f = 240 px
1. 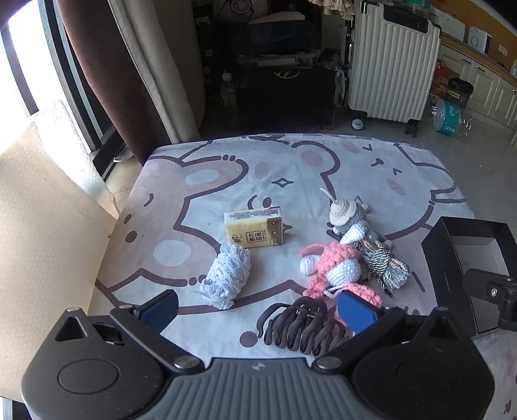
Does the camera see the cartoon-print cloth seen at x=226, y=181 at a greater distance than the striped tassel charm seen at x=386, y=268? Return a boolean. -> true
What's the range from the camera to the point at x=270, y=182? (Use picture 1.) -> 41.7 cm
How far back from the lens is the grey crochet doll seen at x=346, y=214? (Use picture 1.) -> 31.1 cm
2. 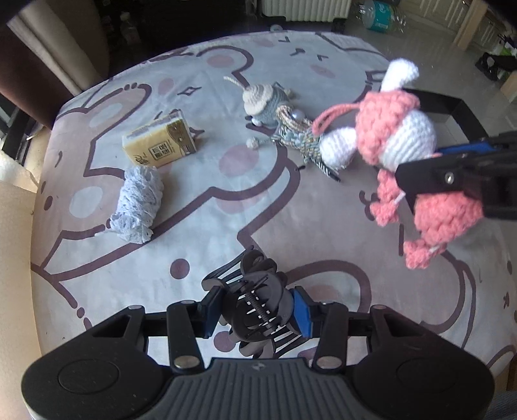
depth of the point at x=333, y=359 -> 6.1 cm
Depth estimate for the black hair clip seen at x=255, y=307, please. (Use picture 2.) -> 14.0 cm
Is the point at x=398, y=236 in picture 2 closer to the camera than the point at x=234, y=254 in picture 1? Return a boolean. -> true
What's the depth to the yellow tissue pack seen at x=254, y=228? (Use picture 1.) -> 30.8 cm
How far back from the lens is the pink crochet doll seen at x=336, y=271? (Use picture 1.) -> 26.6 cm
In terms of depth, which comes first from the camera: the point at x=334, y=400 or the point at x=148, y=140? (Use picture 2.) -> the point at x=334, y=400
